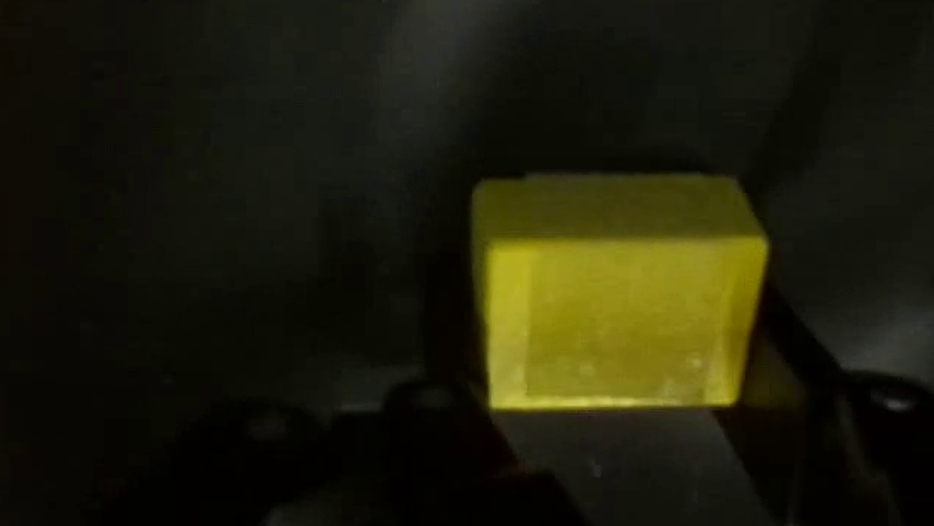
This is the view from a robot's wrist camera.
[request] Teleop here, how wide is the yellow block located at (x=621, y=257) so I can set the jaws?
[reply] 38 millimeters
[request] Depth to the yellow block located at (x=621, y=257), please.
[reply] 146 millimeters
